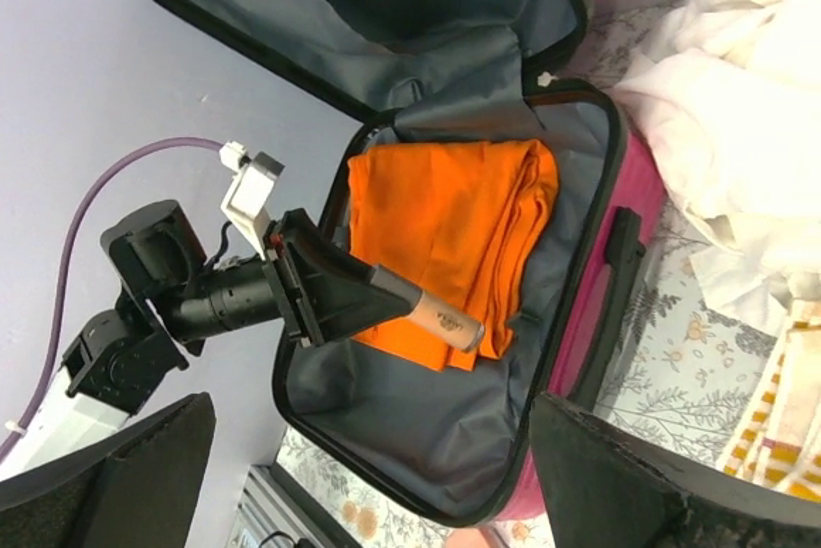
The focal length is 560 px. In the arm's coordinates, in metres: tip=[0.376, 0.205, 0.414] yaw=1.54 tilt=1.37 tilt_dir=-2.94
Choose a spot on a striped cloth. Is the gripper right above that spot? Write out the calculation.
Striped cloth: at (772, 452)
Spot straight below the gripper: (793, 501)
Error right in the picture ≈ 0.001 m
Error up in the picture ≈ 0.032 m
Picture right, in the arm's axes = (cos(yaw), sin(yaw)) = (cos(1.54), sin(1.54)) = (0.031, 1.000)
Picture up, in the arm's axes = (-sin(yaw), cos(yaw)) = (-1.000, 0.031)
Move = error right × picture right + error up × picture up = 0.001 × (0.031, 1.000) + 0.032 × (-1.000, 0.031) = (-0.032, 0.002) m
Goal = tip + move = (0.376, 0.205) + (-0.032, 0.002) = (0.344, 0.207) m
Length of the move = √((-0.032)² + 0.002²) = 0.032 m
Lined up (within 0.02 m)? 0.032 ≥ 0.02, so no
